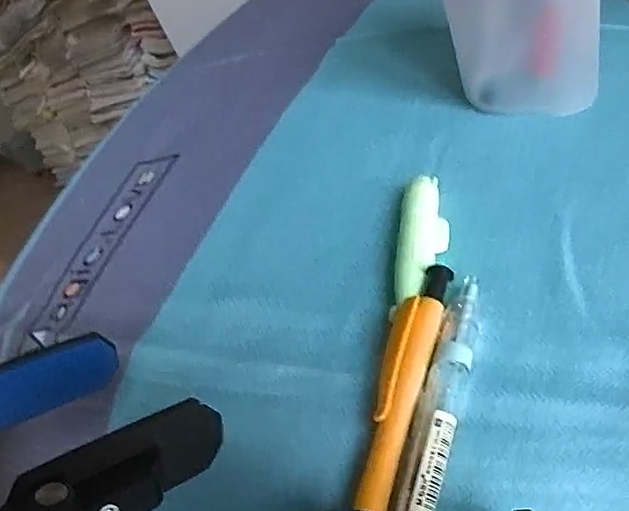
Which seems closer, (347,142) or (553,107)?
(553,107)

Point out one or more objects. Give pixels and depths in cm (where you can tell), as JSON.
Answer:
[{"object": "light green highlighter", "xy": [420, 231], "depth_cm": 18.0}, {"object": "orange pen", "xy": [402, 396], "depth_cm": 14.0}, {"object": "translucent pen cup", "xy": [521, 11], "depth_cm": 18.2}, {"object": "clear gel pen", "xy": [427, 464]}]

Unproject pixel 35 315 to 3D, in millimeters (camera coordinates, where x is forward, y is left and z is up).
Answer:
(267, 161, -23)

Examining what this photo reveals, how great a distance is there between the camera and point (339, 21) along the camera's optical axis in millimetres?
366

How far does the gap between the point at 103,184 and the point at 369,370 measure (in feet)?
0.823

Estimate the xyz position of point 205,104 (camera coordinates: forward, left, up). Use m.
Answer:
(0.345, 0.078, 0.105)

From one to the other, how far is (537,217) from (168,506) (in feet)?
0.542

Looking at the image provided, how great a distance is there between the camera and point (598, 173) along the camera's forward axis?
0.182m

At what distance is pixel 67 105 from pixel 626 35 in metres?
1.400

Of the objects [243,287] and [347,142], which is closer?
[243,287]

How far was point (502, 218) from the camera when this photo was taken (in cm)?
18.3

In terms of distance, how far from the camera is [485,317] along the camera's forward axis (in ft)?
0.517

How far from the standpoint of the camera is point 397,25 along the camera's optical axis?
32.8 cm

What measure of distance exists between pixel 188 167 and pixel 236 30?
0.208 m

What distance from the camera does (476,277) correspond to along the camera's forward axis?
16.8 centimetres

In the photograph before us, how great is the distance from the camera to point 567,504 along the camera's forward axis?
0.362 feet

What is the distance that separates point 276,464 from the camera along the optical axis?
15.2cm

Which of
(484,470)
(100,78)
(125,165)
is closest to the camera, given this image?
(484,470)
